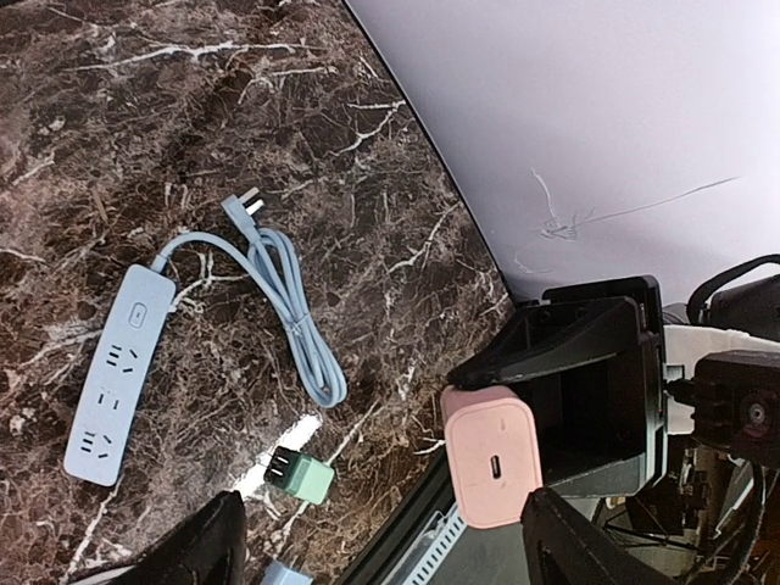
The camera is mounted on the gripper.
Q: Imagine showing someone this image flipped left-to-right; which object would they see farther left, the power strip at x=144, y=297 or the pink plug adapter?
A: The pink plug adapter
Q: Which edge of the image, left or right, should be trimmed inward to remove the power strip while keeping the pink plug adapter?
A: Left
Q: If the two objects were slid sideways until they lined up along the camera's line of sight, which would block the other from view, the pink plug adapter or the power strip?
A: The pink plug adapter
